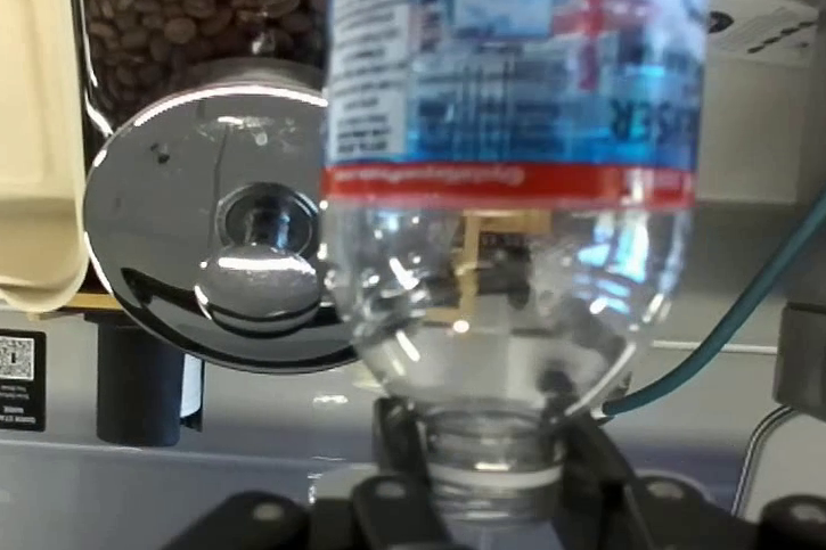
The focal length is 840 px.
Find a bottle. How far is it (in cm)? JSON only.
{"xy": [522, 56], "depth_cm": 11.8}
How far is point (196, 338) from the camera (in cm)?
31.7
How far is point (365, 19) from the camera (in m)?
0.13
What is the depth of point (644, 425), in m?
0.59
